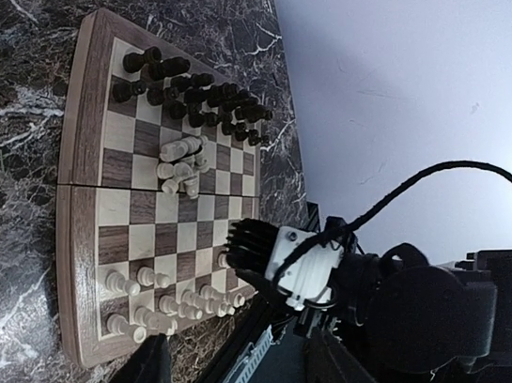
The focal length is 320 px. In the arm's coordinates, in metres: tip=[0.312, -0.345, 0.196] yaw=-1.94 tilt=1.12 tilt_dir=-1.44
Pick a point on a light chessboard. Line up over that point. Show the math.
Light chessboard: pixel (118, 223)
Spot straight below the gripper: (11, 264)
Offset right in the picture ≈ 0.083 m
Offset up in the picture ≈ 0.025 m
Picture right, in the arm's axes = (cos(yaw), sin(yaw)) = (cos(-1.94), sin(-1.94)) = (-0.361, -0.933)
Picture up, in the arm's axes = (-sin(yaw), cos(yaw)) = (0.933, -0.361)
Move = offset right × picture right + offset up × picture up = 0.083 × (-0.361, -0.933) + 0.025 × (0.933, -0.361) = (-0.007, -0.086) m
Target = tip + move = (0.312, -0.345) + (-0.007, -0.086) = (0.305, -0.431) m
Distance to move = √((-0.007)² + (-0.086)²) = 0.086 m
Lined up before the move (within 0.02 m)? 0.086 ≥ 0.02, so no
